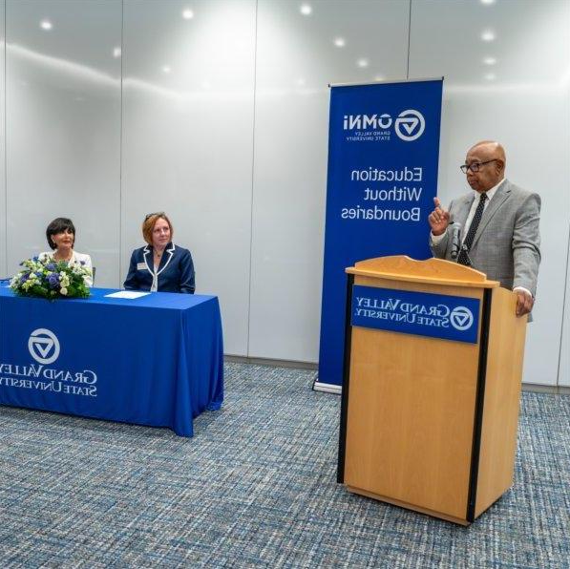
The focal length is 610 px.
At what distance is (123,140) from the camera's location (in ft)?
18.9

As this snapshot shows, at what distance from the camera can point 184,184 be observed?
5639mm

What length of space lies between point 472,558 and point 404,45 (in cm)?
398

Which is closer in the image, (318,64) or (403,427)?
(403,427)

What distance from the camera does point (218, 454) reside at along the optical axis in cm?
348

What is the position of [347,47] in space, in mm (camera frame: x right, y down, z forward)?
(524, -2005, 5112)

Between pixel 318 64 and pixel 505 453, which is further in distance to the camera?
pixel 318 64

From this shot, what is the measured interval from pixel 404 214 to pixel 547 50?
176 cm

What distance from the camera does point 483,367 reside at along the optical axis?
2.56 m

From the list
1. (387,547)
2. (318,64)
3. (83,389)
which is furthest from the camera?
(318,64)

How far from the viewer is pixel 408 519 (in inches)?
109

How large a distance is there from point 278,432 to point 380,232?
1712mm

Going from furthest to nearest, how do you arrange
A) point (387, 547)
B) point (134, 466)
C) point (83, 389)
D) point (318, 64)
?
point (318, 64)
point (83, 389)
point (134, 466)
point (387, 547)

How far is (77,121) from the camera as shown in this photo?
5907 mm

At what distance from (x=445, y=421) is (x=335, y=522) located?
0.68 meters

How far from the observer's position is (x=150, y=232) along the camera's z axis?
15.3ft

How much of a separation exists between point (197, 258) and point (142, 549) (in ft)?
11.4

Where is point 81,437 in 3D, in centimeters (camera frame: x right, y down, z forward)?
(-123, 93, 366)

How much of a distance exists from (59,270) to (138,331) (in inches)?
28.9

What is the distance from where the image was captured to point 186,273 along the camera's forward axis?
185 inches

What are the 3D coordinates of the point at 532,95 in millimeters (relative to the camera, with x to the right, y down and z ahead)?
(1955, -1491, 4786)

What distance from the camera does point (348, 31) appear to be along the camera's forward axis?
5092mm

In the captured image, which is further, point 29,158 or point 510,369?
point 29,158
